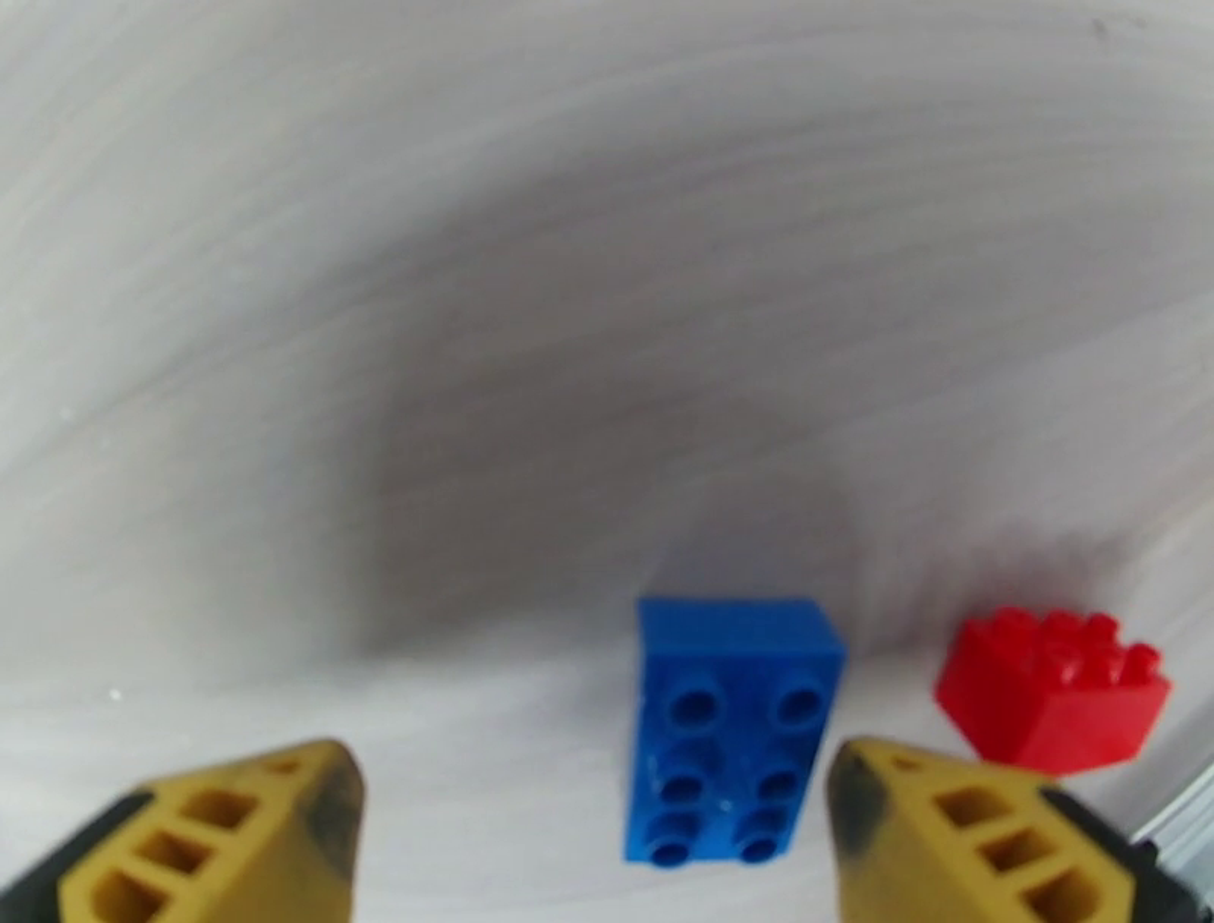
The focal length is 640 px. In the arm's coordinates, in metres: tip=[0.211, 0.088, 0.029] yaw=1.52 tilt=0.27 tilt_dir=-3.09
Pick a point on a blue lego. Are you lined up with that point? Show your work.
Blue lego: at (739, 680)
Spot straight below the gripper: (616, 713)
Error right in the image: about 0.018 m
Error up in the image: about 0.018 m
Image right, in the arm's axes = (cos(yaw), sin(yaw)) = (cos(1.52), sin(1.52)) = (0.051, 0.999)
Image up, in the arm's axes = (-sin(yaw), cos(yaw)) = (-0.999, 0.051)
Move = error right * image right + error up * image up = 0.018 * (0.051, 0.999) + 0.018 * (-0.999, 0.051) = (-0.017, 0.019) m
Target = tip + move = (0.211, 0.088) + (-0.017, 0.019) = (0.194, 0.107) m
Distance to move = sqrt((-0.017)^2 + 0.019^2) = 0.025 m
Lined up (within 0.02 m)? 0.025 >= 0.02, so no
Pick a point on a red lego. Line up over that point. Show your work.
Red lego: at (1047, 697)
Spot straight below the gripper: (616, 713)
Error right in the image: about 0.072 m
Error up in the image: about 0.013 m
Image right, in the arm's axes = (cos(yaw), sin(yaw)) = (cos(1.52), sin(1.52)) = (0.051, 0.999)
Image up, in the arm's axes = (-sin(yaw), cos(yaw)) = (-0.999, 0.051)
Move = error right * image right + error up * image up = 0.072 * (0.051, 0.999) + 0.013 * (-0.999, 0.051) = (-0.009, 0.073) m
Target = tip + move = (0.211, 0.088) + (-0.009, 0.073) = (0.202, 0.161) m
Distance to move = sqrt((-0.009)^2 + 0.073^2) = 0.074 m
Lined up to begin with (within 0.02 m)? 0.074 >= 0.02, so no
